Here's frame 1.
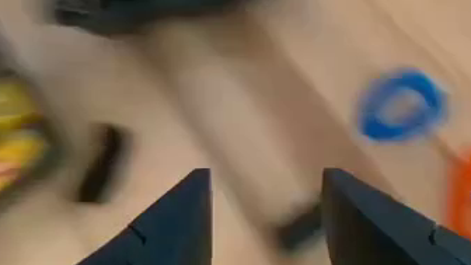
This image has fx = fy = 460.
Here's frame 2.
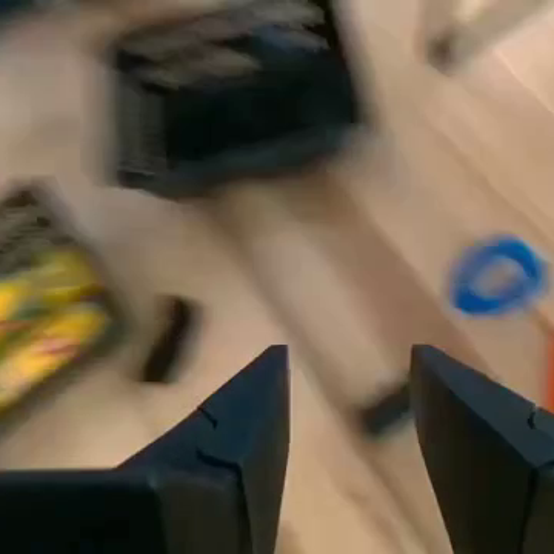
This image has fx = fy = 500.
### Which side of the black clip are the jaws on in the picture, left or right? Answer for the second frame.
Right.

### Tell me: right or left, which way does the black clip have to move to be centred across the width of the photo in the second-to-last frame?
Right.

